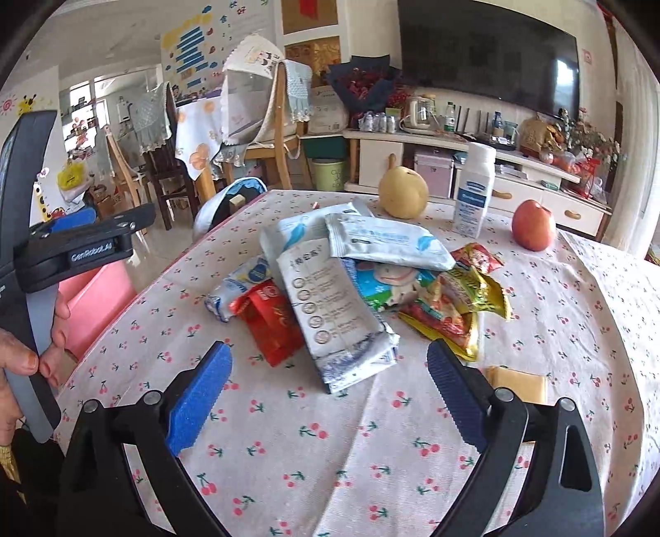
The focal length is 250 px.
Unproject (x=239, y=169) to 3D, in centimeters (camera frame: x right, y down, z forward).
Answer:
(-61.8, -68.9, 151.1)

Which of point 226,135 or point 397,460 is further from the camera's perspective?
point 226,135

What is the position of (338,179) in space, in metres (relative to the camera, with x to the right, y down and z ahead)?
(0.041, -0.597, 1.537)

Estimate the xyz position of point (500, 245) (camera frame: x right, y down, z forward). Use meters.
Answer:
(0.248, -0.042, 0.315)

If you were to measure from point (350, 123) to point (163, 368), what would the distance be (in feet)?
5.112

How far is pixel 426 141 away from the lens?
1163 millimetres

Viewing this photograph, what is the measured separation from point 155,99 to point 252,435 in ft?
4.967

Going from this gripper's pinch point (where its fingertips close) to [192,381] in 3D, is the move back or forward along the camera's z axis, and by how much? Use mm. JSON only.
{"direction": "back", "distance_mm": 55}

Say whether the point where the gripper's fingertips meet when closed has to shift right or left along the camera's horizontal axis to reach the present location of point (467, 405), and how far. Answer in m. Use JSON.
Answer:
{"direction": "right", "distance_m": 0.044}

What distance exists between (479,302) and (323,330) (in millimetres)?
133

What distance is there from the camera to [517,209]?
0.309m

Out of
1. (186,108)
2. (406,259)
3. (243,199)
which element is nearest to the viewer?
(406,259)

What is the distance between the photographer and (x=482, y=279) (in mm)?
194

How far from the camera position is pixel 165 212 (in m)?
1.460

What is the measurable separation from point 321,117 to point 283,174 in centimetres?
46.6

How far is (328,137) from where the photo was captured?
139.6 centimetres

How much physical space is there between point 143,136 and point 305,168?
1105mm

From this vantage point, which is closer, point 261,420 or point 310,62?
point 261,420

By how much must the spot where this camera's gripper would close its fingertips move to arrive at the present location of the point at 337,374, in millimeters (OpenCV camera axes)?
(3, 29, 27)

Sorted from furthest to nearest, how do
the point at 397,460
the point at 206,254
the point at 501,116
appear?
the point at 501,116
the point at 206,254
the point at 397,460

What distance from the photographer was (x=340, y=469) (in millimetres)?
126

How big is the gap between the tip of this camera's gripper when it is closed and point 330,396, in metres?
0.067

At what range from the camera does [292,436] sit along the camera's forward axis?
14.6cm

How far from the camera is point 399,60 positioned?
109.5 cm

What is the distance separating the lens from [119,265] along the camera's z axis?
11.36 inches

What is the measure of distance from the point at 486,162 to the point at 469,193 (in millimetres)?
52

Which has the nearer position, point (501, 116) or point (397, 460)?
point (397, 460)
